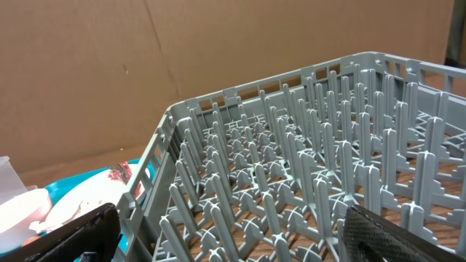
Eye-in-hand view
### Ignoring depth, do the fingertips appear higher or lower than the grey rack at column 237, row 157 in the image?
lower

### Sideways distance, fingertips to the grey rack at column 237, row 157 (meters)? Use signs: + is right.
0.009

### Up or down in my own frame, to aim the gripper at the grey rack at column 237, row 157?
down

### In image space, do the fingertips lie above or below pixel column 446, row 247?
above

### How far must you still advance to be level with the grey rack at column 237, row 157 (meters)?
0.289

